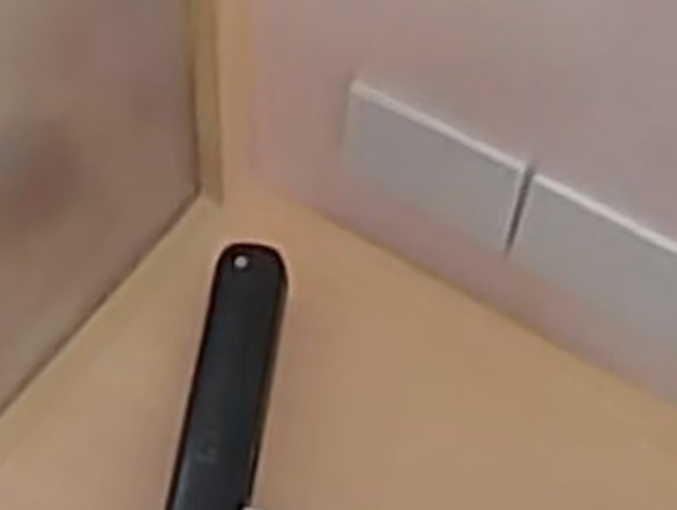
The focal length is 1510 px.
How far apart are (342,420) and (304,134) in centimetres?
18.6

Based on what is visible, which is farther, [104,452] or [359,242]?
[359,242]

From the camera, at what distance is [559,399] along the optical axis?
0.954 m

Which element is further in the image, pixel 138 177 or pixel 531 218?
pixel 138 177

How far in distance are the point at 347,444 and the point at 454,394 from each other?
0.256ft

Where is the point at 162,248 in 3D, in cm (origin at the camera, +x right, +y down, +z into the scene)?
(-11.7, -0.5, 100.3)

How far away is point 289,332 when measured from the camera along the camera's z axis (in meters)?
0.958

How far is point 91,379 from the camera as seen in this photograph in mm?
939

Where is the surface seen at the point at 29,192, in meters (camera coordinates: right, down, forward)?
(-0.192, -0.039, 0.928)

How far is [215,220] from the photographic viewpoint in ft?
3.339

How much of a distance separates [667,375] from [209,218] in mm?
314

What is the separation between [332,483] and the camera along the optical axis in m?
0.903

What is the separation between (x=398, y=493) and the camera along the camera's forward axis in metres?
0.906

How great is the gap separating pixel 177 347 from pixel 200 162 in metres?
0.130

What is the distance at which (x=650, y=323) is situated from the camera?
913 millimetres

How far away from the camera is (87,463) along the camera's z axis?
0.899 metres

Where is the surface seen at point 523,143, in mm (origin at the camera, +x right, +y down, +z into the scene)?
(105, -63, 881)

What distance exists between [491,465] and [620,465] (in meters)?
0.077

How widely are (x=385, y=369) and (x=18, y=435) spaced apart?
23.5 centimetres

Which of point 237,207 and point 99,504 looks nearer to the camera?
point 99,504

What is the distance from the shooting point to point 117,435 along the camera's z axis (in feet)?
2.989
